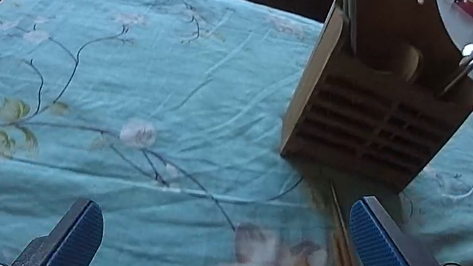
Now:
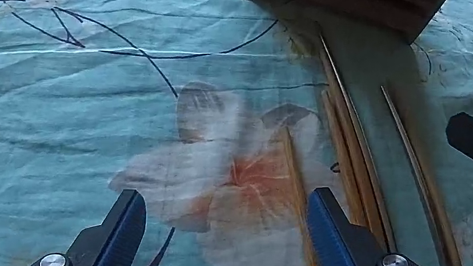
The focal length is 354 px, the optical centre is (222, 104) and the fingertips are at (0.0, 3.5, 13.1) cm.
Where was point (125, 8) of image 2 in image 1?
[197, 159]
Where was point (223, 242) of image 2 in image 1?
out of view
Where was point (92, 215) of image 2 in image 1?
out of view
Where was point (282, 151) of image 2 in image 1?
out of view
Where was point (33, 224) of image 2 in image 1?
out of view
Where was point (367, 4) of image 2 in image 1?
[369, 166]
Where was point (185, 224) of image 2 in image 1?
out of view
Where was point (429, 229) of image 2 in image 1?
out of view
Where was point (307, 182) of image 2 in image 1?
out of view
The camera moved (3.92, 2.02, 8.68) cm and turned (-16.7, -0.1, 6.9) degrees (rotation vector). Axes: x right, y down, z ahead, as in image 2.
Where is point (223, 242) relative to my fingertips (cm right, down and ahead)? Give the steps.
Match in image 1: out of view, so can't triangulate
Depth ≈ 14.0 cm
Right of the camera ≈ 0.0 cm
Down from the camera ≈ 5.8 cm
From the fingertips = (right, down, depth) - fingertips = (0.0, 5.8, 14.0) - (0.0, 3.5, 13.1) = (0.0, 2.3, 0.9) cm
Between the fingers? no
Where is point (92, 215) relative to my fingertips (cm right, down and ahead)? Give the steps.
Match in image 1: out of view, so can't triangulate
Depth ≈ 13.4 cm
Right of the camera ≈ -5.4 cm
Down from the camera ≈ 4.6 cm
From the fingertips = (right, down, depth) - fingertips = (-5.4, 4.6, 13.4) - (0.0, 3.5, 13.1) = (-5.4, 1.1, 0.3) cm
Between the fingers? no
